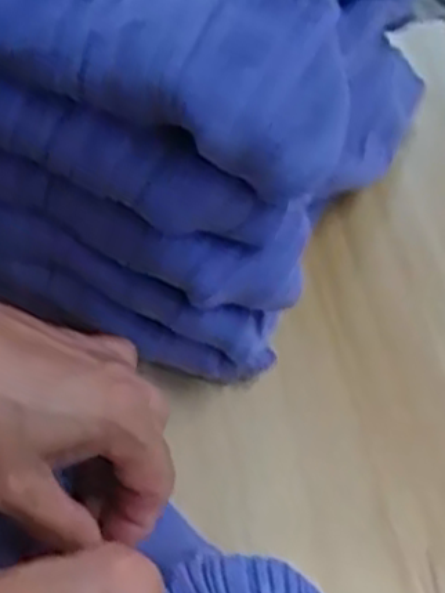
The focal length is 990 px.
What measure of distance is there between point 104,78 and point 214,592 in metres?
0.194

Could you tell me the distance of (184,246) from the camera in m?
0.399

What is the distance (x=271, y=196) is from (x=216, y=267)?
42 millimetres

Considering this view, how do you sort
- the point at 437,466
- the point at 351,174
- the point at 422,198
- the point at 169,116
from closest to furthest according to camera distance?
the point at 169,116 → the point at 437,466 → the point at 351,174 → the point at 422,198

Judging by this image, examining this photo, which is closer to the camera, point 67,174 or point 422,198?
point 67,174

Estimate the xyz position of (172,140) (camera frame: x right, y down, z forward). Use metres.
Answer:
(-0.019, -0.056, 0.363)

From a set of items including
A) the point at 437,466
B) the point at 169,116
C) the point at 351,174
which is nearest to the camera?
the point at 169,116

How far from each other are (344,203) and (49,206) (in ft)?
0.645

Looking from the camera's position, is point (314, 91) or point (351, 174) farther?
point (351, 174)

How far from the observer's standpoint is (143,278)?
414 millimetres

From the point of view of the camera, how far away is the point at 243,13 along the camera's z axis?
0.361 meters

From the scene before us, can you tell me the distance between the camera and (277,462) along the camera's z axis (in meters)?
0.443

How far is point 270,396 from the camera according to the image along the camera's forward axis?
0.462m

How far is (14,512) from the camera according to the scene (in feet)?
1.118

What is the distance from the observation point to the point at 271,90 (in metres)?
0.359

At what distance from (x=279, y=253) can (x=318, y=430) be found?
3.68 inches

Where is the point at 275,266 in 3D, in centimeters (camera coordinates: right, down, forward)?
(2.1, -1.2, 41.3)

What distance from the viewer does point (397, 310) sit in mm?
516

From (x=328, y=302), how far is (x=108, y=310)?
12.8cm

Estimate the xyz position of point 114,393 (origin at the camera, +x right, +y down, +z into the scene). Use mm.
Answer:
(-38, 34, 345)

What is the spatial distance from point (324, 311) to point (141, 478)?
179 millimetres

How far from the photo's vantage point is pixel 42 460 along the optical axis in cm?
33.7
